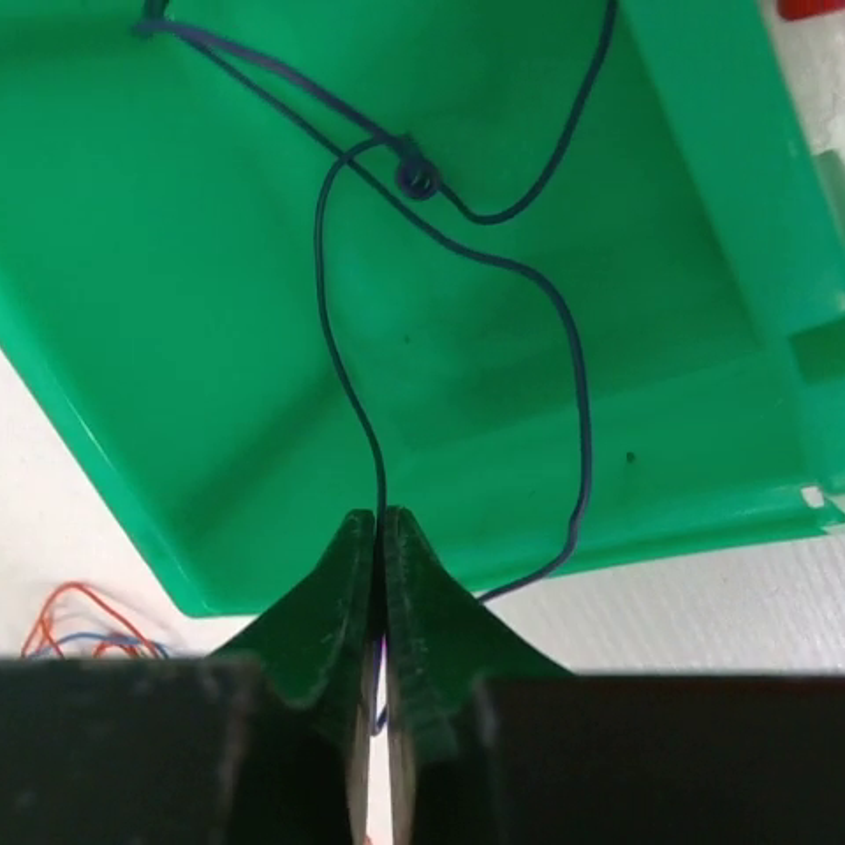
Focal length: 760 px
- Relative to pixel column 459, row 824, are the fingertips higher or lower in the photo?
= higher
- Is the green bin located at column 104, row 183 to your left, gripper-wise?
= yes
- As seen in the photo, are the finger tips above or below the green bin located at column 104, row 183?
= below
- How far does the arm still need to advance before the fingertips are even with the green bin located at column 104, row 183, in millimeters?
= 47
